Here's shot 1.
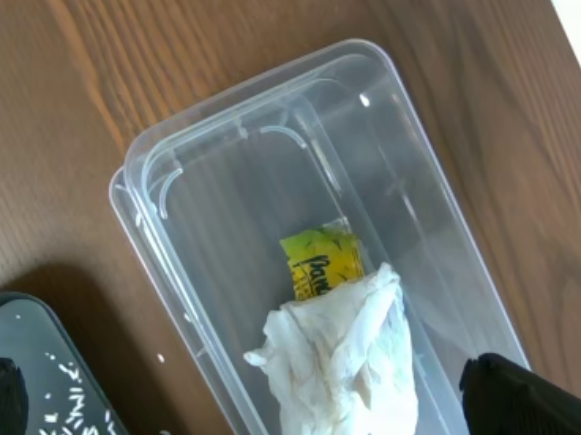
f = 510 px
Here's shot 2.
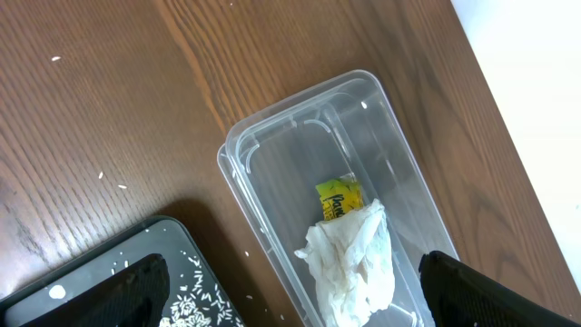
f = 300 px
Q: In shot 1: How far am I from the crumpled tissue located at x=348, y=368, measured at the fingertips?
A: My estimate: 224 mm.
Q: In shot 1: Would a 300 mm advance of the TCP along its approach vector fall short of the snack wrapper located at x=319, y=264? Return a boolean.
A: False
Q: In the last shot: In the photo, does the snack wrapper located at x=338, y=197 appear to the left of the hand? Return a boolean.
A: False
